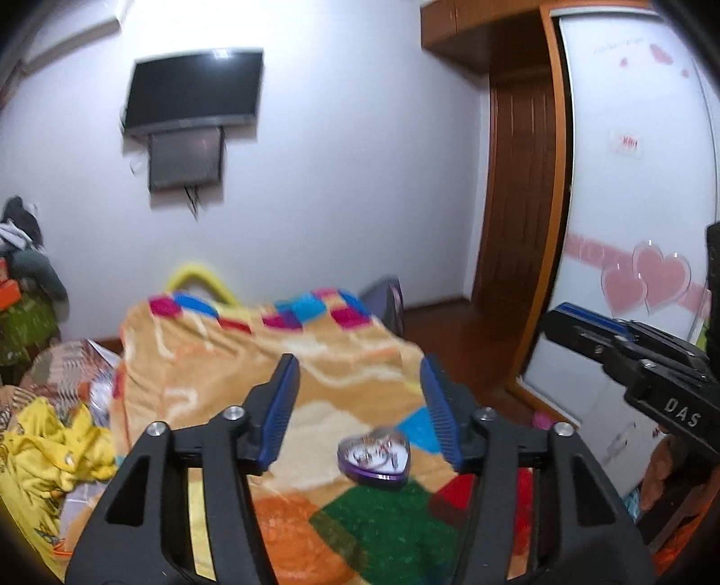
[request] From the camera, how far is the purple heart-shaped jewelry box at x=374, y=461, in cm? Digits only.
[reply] 32
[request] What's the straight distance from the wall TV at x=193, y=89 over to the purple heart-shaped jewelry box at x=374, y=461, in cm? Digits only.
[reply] 156
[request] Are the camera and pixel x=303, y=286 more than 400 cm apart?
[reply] No.
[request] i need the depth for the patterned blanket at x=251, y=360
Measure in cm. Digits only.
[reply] 52
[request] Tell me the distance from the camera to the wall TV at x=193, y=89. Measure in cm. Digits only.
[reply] 88
